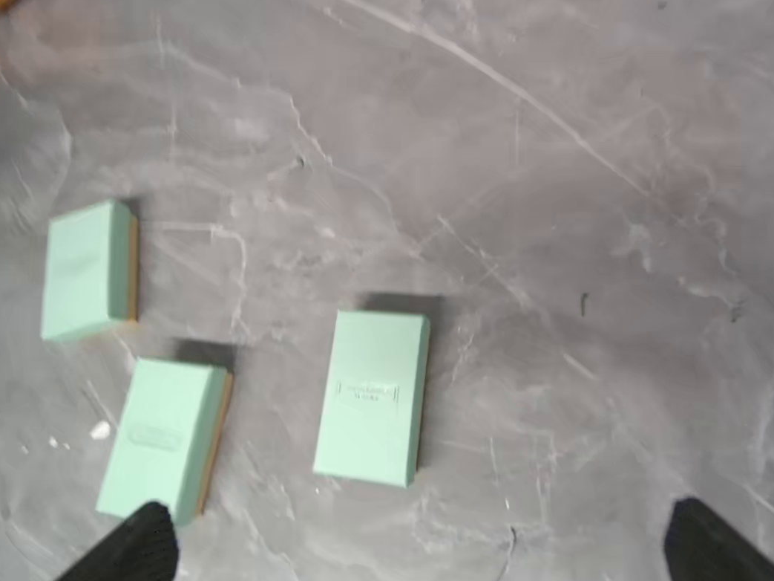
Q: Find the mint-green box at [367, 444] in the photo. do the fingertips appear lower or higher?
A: The fingertips are lower in the photo.
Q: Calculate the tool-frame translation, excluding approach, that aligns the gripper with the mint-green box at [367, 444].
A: It's 0.021 m left and 0.112 m down in the gripper's frame.
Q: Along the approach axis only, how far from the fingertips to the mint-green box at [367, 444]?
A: Still 0.124 m.
